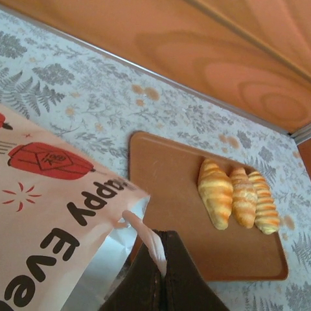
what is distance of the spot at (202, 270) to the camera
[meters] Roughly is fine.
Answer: 0.43
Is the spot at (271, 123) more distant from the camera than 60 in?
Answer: No
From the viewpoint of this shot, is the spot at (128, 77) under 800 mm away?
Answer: Yes
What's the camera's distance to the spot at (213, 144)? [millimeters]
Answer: 632
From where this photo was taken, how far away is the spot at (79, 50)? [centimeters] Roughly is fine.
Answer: 54
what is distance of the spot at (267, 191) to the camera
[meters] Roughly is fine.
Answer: 0.58
